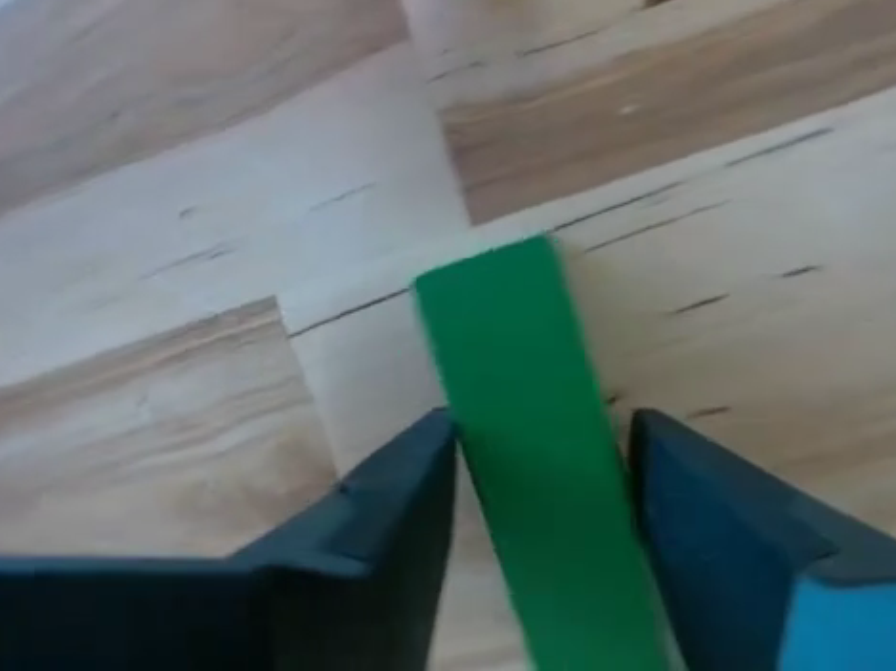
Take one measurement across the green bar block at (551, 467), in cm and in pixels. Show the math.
Real size ≈ 2.2 cm
Opposite edges: (478, 491), (616, 447)
Size in the image = sqrt((616 - 478)^2 + (491 - 447)^2) = 145 px
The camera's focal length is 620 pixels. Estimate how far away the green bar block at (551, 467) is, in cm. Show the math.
Depth = focal length * real size / size in the image = 620 * 2.2 / 145 = 9.4 cm
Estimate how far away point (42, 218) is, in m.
0.120
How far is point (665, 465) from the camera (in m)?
0.089
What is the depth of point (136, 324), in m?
0.120
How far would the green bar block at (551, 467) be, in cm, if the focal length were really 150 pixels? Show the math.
Depth = focal length * real size / size in the image = 150 * 2.2 / 145 = 2.3 cm
